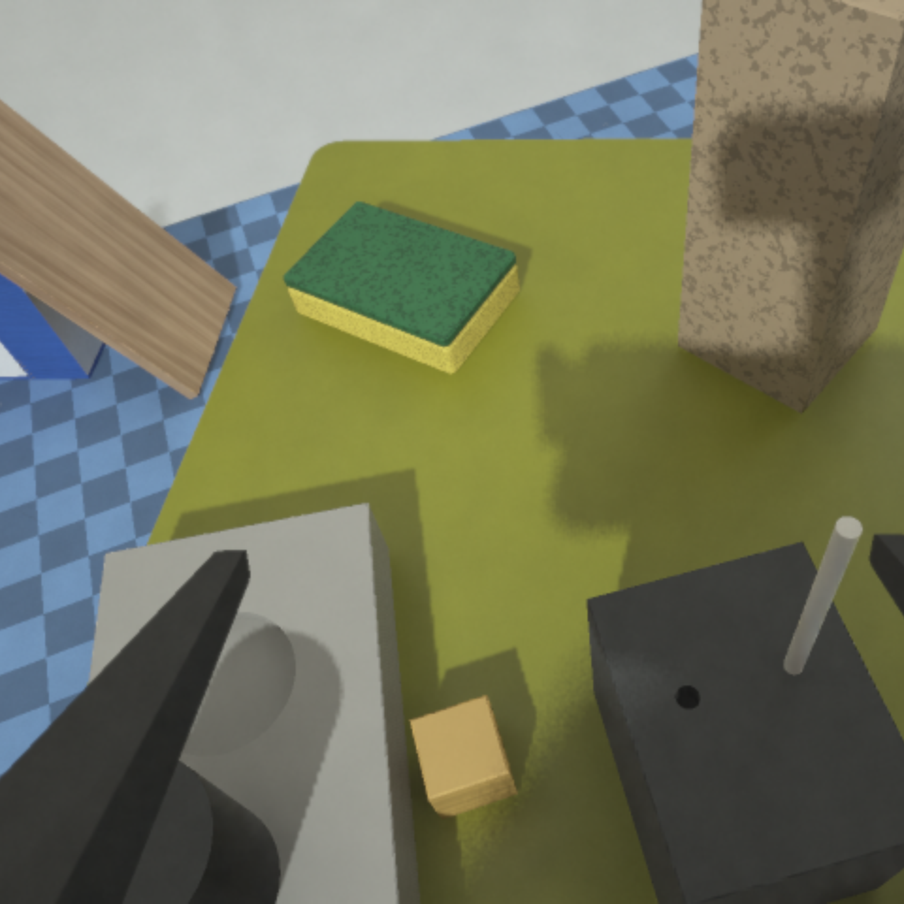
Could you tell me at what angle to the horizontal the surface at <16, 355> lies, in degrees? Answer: 90
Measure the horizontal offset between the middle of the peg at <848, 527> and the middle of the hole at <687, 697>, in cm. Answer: 3
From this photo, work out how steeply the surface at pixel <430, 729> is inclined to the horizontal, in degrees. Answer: 0
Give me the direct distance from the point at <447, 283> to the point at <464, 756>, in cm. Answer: 21
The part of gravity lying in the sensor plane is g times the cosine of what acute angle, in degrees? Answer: 53
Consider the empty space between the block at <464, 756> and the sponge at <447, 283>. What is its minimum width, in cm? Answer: 16
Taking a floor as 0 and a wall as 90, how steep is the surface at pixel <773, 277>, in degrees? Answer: 90
